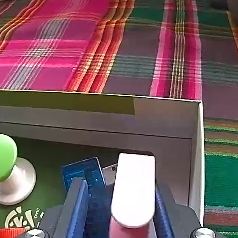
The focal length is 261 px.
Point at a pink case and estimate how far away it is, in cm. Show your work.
Location: (133, 200)
Opposite edges: (111, 202), (154, 205)
Size in pixels = √((154 − 111)² + (205 − 202)²) = 43 px
Physical size ≈ 1.7 cm
Depth = focal length × physical size ÷ size in pixels = 261 × 1.7 ÷ 43 = 10.3 cm
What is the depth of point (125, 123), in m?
0.160
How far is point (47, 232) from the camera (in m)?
0.080
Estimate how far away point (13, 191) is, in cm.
14.6
